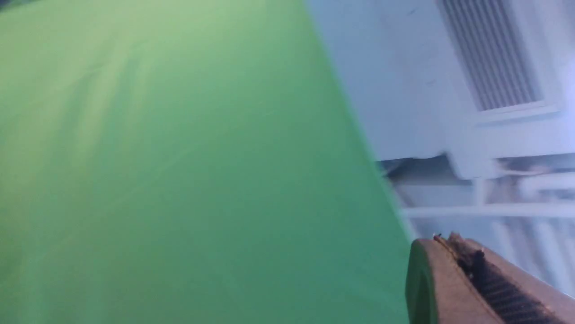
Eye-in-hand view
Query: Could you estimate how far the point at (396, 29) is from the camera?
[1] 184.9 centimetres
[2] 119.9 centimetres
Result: [2] 119.9 centimetres
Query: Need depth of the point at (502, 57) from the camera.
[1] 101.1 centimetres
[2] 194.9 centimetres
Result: [1] 101.1 centimetres
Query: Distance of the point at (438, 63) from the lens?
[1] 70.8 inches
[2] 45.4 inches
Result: [2] 45.4 inches
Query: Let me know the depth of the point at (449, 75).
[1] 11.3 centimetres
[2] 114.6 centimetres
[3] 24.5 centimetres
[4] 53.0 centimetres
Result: [2] 114.6 centimetres
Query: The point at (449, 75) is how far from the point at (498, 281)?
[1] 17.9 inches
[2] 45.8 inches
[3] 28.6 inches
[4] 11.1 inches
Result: [2] 45.8 inches
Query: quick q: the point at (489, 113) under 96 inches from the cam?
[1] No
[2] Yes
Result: [2] Yes
